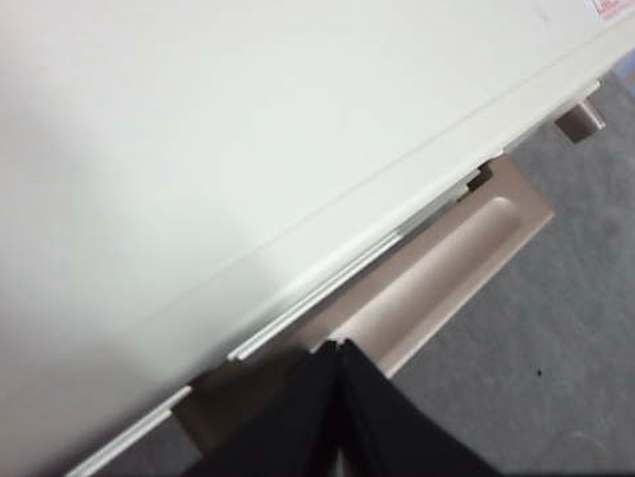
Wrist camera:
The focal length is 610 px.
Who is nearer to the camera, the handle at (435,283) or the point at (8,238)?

The point at (8,238).

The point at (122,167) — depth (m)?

0.119 meters.

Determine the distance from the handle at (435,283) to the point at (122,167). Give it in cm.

8.1 centimeters.

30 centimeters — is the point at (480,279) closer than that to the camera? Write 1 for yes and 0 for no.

1

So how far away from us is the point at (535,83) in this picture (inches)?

6.4 inches.

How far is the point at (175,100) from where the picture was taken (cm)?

12.7 centimeters.

